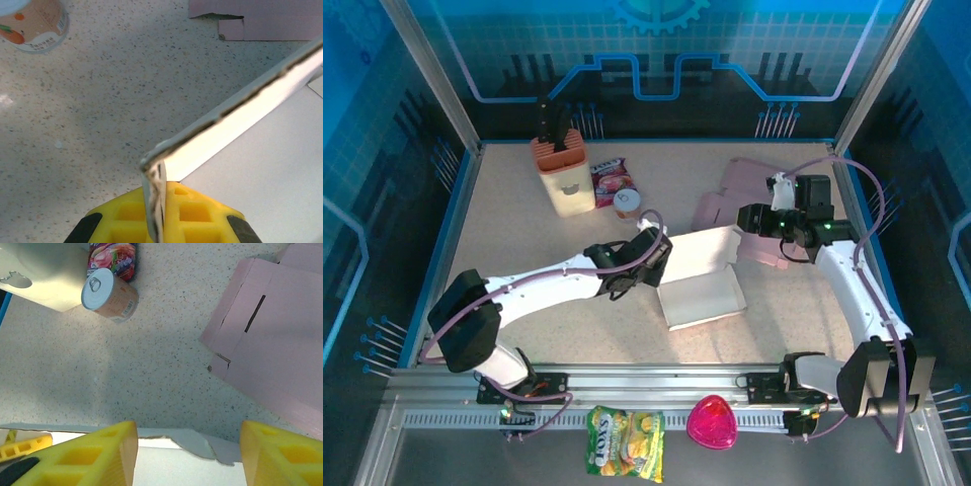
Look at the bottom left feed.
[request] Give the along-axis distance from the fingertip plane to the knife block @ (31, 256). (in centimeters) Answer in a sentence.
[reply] The remaining forward travel before the fingers are even with the knife block @ (31, 256) is 33.1cm.
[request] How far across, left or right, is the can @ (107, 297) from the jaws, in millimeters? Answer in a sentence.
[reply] The lateral offset of the can @ (107, 297) from the gripper fingertips is 123mm to the left.
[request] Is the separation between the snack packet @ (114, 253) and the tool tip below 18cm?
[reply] no
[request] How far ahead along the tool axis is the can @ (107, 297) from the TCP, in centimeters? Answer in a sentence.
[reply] The along-axis distance from the fingertips to the can @ (107, 297) works out to 28.7cm.
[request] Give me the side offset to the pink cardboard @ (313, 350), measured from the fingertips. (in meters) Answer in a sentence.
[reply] The lateral offset of the pink cardboard @ (313, 350) from the gripper fingertips is 0.134m to the right.
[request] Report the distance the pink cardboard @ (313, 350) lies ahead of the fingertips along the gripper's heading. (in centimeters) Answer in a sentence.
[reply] Looking down the gripper's axis, the fingertips are behind the pink cardboard @ (313, 350) by 14.7cm.
